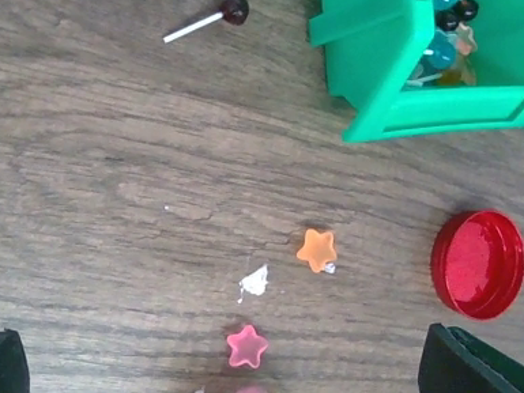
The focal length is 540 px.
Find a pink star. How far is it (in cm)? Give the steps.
Location: (248, 346)
Edge pixels: (247, 325), (247, 363)
Span in pixels = 363 - 325 = 38 px
True span ≈ 1.8 cm
Depth = focal length * true span / span in pixels = 540 * 1.8 / 38 = 25.6 cm
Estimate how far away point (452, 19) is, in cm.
29.3
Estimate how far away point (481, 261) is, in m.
0.327
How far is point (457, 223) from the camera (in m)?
0.305
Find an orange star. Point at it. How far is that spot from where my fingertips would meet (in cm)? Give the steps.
Where the fingertips would meet: pixel (225, 360), depth ≈ 9.5 cm
Orange star: pixel (317, 250), depth ≈ 27.3 cm
Ahead = object depth - fingertip depth = 27.3 - 9.5 = 17.8 cm
Right of the fingertips ≈ 4.8 cm
Down from the fingertips ≈ 0.8 cm
Distance = sqrt(ahead^2 + right^2 + down^2) = sqrt(17.8^2 + 4.8^2 + 0.8^2) = 18.5 cm
